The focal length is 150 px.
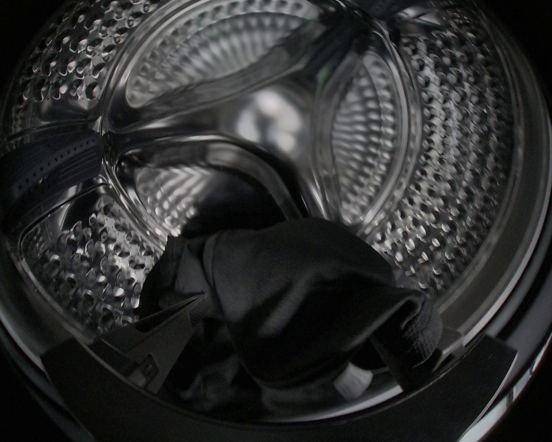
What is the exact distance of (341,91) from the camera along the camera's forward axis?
136 mm

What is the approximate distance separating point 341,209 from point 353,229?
0.052 metres

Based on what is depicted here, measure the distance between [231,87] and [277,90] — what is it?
4.8 centimetres

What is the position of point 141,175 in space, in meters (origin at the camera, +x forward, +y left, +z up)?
(0.166, 0.196, 0.065)

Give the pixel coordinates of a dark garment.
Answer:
[299, 287]

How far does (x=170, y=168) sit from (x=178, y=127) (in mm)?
53

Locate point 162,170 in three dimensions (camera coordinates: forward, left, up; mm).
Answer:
(164, 150, 66)

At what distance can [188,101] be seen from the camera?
125 millimetres

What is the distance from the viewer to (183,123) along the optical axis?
0.445 ft

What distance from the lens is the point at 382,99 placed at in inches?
6.36

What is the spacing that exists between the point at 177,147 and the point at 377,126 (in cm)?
29.3

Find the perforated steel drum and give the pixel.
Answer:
[459, 173]

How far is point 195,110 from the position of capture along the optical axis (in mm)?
127

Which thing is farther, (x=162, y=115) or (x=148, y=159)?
(x=148, y=159)

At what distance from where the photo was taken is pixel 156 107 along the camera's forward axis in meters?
0.126

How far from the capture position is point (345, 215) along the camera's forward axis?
24.4 cm

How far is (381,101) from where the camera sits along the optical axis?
0.164 m

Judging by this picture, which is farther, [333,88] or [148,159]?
[148,159]
